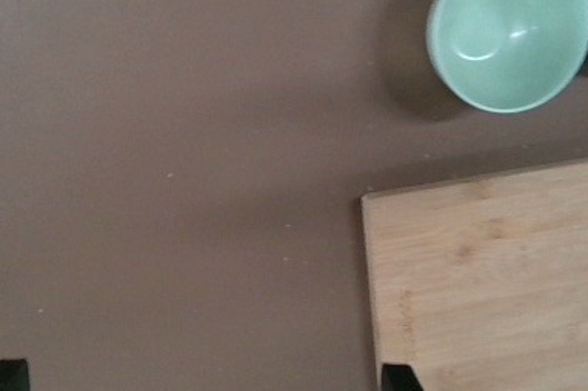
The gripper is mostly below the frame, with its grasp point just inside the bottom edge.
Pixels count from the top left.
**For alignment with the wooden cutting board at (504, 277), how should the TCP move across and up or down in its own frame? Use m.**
Move 0.234 m right and 0.081 m down.

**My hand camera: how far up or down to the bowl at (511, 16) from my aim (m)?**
0.137 m up in the wrist view.

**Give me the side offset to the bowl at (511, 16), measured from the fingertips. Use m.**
It's 0.217 m right.

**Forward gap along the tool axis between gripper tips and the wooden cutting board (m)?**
Still 0.340 m.

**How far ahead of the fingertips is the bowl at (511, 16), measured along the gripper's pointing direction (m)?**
0.311 m in the pointing direction.

